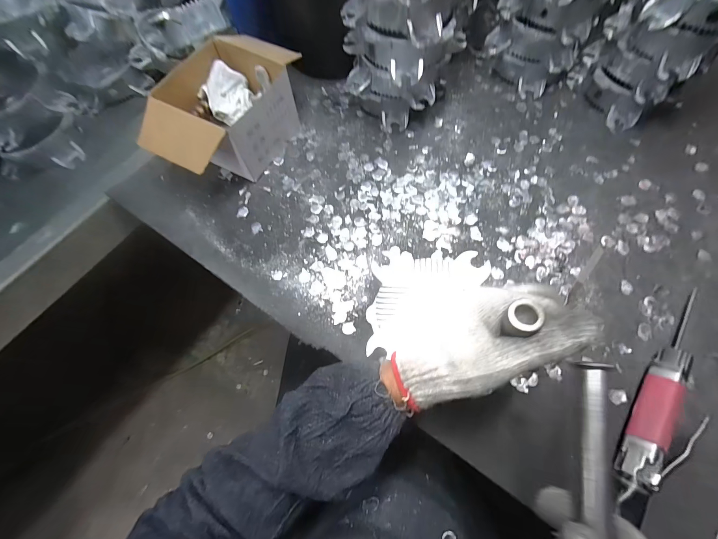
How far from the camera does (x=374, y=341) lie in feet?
1.097

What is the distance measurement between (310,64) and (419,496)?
2.188 ft

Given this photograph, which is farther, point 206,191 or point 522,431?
point 206,191

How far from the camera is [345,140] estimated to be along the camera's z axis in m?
0.502

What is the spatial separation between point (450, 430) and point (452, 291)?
0.149 metres

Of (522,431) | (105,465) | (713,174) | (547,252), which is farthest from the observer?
(105,465)

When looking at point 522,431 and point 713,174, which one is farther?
point 713,174

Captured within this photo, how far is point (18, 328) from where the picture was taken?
1.646 ft

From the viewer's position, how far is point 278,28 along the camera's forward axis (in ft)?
1.624

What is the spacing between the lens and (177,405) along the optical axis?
1.139 metres

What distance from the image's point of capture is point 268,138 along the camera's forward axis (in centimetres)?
45.6

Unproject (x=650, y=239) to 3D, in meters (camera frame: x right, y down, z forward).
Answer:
(0.386, -0.039, 0.414)

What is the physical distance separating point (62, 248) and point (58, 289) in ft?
0.263

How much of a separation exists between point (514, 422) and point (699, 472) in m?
0.178

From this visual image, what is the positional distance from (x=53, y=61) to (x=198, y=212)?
387mm

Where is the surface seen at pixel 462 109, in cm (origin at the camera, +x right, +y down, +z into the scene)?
(17.2, -26.6, 51.8)

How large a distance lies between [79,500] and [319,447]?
4.927ft

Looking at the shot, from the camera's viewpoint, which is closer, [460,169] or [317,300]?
[317,300]

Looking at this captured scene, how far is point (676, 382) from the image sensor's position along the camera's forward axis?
0.318m

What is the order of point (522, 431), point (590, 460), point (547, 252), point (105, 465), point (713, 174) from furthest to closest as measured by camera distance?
point (105, 465), point (713, 174), point (547, 252), point (522, 431), point (590, 460)

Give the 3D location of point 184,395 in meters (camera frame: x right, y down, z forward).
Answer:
(-0.639, 0.460, 1.146)

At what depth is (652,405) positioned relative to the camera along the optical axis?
31.8 centimetres

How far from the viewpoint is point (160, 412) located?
113.3 centimetres
